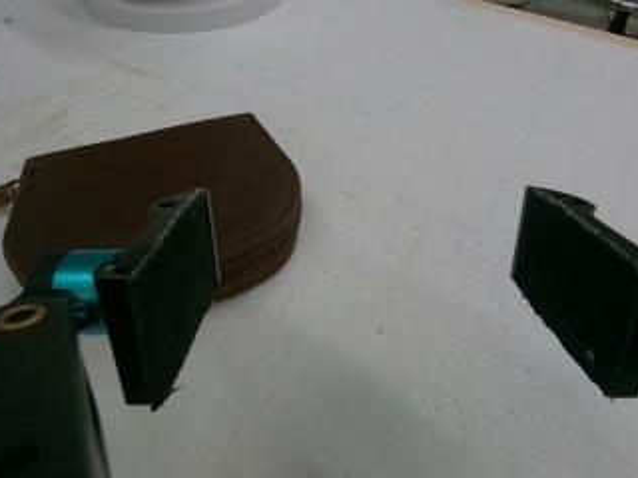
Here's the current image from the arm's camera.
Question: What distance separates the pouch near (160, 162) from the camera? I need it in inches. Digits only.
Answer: 6.9

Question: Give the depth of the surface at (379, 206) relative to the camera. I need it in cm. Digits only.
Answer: 20.3

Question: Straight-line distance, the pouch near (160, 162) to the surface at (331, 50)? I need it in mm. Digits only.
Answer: 180

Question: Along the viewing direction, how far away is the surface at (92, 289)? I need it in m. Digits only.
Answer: 0.078

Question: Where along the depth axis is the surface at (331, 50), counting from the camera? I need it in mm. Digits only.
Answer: 305

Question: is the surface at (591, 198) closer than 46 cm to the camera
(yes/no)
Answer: yes

